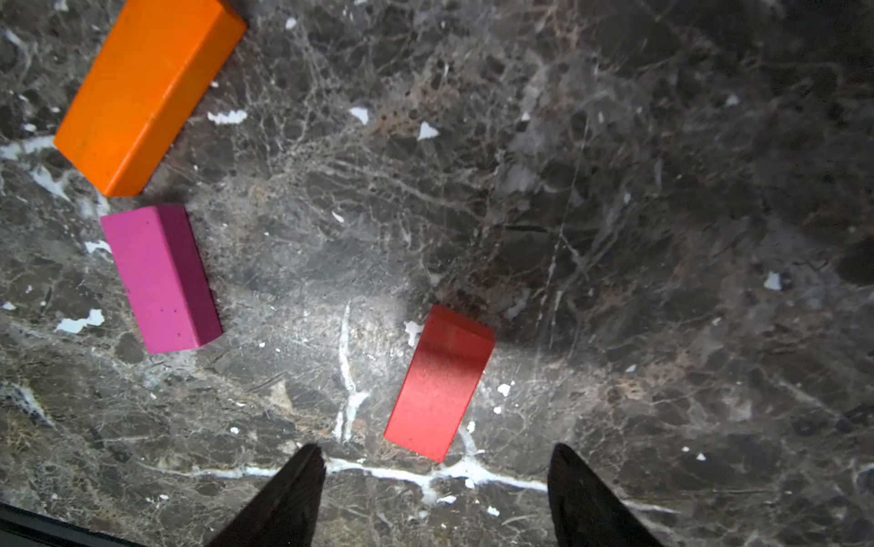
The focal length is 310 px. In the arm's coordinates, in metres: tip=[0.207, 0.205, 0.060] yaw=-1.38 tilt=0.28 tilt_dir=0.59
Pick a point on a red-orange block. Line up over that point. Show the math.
Red-orange block: pixel (456, 344)
Spot straight below the gripper: (444, 390)
Gap right in the image ≈ 0.005 m
Gap up in the image ≈ 0.019 m
Image right, in the arm's axes = (cos(yaw), sin(yaw)) = (cos(-1.38), sin(-1.38)) = (0.190, -0.982)
Image up, in the arm's axes = (-sin(yaw), cos(yaw)) = (0.982, 0.190)
Move = gap right * image right + gap up * image up = 0.005 * (0.190, -0.982) + 0.019 * (0.982, 0.190) = (0.020, -0.001) m
Target = tip + move = (0.207, 0.205) + (0.020, -0.001) = (0.227, 0.204) m
Distance to move = sqrt(0.020^2 + (-0.001)^2) = 0.02002 m
Lined up already (within 0.02 m)? 0.02002 >= 0.02, so no
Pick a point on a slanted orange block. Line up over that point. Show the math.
Slanted orange block: pixel (171, 40)
Spot straight below the gripper: (444, 390)
Gap right in the image ≈ -0.103 m
Gap up in the image ≈ 0.127 m
Image right, in the arm's axes = (cos(yaw), sin(yaw)) = (cos(-1.38), sin(-1.38)) = (0.190, -0.982)
Image up, in the arm's axes = (-sin(yaw), cos(yaw)) = (0.982, 0.190)
Move = gap right * image right + gap up * image up = -0.103 * (0.190, -0.982) + 0.127 * (0.982, 0.190) = (0.105, 0.125) m
Target = tip + move = (0.207, 0.205) + (0.105, 0.125) = (0.312, 0.330) m
Distance to move = sqrt(0.105^2 + 0.125^2) = 0.163 m
Lined up already (within 0.02 m)? 0.163 >= 0.02, so no
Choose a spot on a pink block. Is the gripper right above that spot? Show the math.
Pink block: pixel (150, 238)
Spot straight below the gripper: (444, 390)
Gap right in the image ≈ -0.126 m
Gap up in the image ≈ 0.058 m
Image right, in the arm's axes = (cos(yaw), sin(yaw)) = (cos(-1.38), sin(-1.38)) = (0.190, -0.982)
Image up, in the arm's axes = (-sin(yaw), cos(yaw)) = (0.982, 0.190)
Move = gap right * image right + gap up * image up = -0.126 * (0.190, -0.982) + 0.058 * (0.982, 0.190) = (0.033, 0.135) m
Target = tip + move = (0.207, 0.205) + (0.033, 0.135) = (0.240, 0.340) m
Distance to move = sqrt(0.033^2 + 0.135^2) = 0.139 m
Lined up (within 0.02 m)? 0.139 >= 0.02, so no
